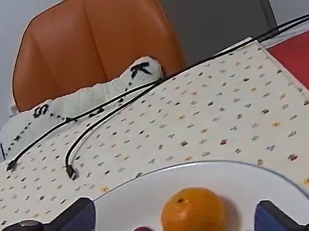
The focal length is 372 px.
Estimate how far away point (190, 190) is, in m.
0.238
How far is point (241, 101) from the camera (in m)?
0.399
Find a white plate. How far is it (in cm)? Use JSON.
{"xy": [282, 187], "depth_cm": 21.3}
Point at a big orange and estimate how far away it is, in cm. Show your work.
Position in the image: (192, 217)
Opposite edges: (160, 218), (228, 218)
Size in the image = 228 - 160 = 68 px
Physical size ≈ 4.4 cm
Depth = focal length · physical size / size in the image = 372 · 4.4 / 68 = 24.1 cm
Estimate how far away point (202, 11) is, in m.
1.686
